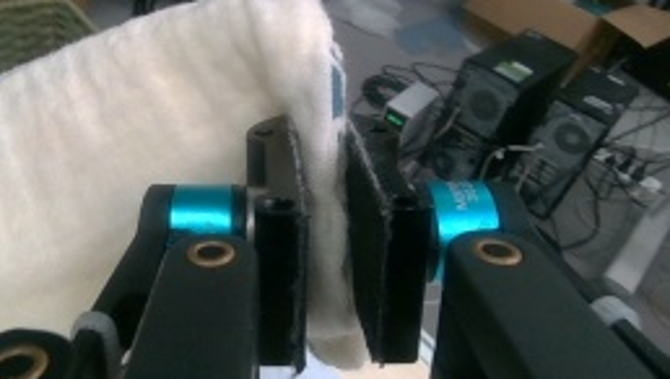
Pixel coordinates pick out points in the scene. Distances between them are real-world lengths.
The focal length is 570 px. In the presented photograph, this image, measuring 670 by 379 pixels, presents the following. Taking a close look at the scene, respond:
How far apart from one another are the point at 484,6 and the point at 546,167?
1138 millimetres

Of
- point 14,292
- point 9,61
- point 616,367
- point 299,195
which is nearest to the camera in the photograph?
point 616,367

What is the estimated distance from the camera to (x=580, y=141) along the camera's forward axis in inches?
59.64

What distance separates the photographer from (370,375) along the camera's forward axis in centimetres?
39.1

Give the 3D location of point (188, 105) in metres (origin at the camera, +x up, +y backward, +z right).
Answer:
(0.025, -0.161, -0.043)

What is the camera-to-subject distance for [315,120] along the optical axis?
0.376 ft

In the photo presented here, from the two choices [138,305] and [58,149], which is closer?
[138,305]

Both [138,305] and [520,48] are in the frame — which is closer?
[138,305]

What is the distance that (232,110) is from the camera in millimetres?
157

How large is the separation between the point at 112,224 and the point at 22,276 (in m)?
0.030

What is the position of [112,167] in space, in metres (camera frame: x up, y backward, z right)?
(0.006, -0.163, -0.067)

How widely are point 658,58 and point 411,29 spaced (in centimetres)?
101.8

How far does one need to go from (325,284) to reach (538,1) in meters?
2.470

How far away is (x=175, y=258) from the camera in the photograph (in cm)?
6.8

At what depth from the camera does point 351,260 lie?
98 millimetres

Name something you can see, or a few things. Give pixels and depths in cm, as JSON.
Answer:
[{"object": "cloth", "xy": [6, 253], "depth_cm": 15.7}]

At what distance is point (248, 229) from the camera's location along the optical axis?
0.276 ft

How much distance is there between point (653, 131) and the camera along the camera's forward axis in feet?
7.529
